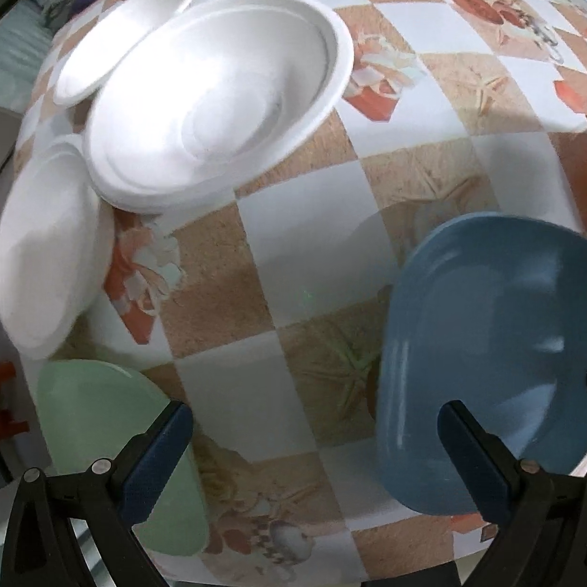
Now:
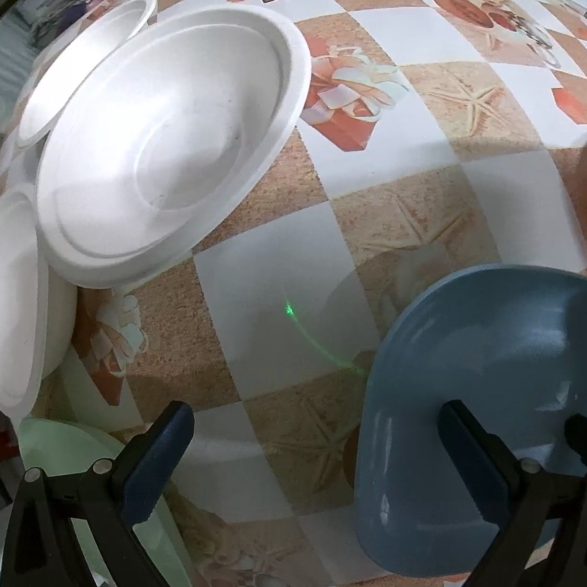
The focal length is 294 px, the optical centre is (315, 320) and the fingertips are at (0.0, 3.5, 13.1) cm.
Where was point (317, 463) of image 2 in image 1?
[342, 391]
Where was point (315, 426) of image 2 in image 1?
[342, 353]
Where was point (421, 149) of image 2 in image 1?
[437, 123]
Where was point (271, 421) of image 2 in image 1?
[301, 349]
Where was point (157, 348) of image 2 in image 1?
[195, 283]
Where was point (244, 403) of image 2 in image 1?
[278, 331]
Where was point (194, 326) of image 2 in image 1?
[235, 261]
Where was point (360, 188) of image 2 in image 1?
[385, 151]
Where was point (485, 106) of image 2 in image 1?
[492, 92]
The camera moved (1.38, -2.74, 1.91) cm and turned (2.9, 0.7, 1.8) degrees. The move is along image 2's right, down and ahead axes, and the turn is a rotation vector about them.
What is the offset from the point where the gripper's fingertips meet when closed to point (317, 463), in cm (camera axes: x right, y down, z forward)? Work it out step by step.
In image 1: (342, 391)
Lens distortion: too large to triangulate
Depth by eye ≈ 14.4 cm
Right of the camera ≈ 0.1 cm
Down from the camera ≈ 7.7 cm
Offset = (right, down, depth) − fingertips = (0.1, 7.7, 14.4) − (0.0, 3.5, 13.1) = (0.1, 4.2, 1.3) cm
Would closing now pinch that exact spot? no
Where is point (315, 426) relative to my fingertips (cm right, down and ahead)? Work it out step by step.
In image 1: (342, 353)
Lens distortion: small
Corrected for the turn = (342, 353) rotated by (-2.9, -0.7, -1.8) degrees = (340, 367)
Parallax in y = 367 − 426 = -59 px
Pixels from centre = 367 − 320 = 47 px
Depth = (focal length × move down − pixels from centre × move ahead) ÷ parallax = (294 × (-2.74) − 47 × 1.91) ÷ (-59) = (-805.56 − 89.77) ÷ (-59) = -895.33 ÷ (-59) = 15.2 cm
Right of the camera ≈ 0.0 cm
Down from the camera ≈ 5.7 cm
Offset = (right, down, depth) − fingertips = (0.0, 5.7, 15.2) − (0.0, 3.5, 13.1) = (0.0, 2.2, 2.1) cm
Would closing now pinch that exact spot? no
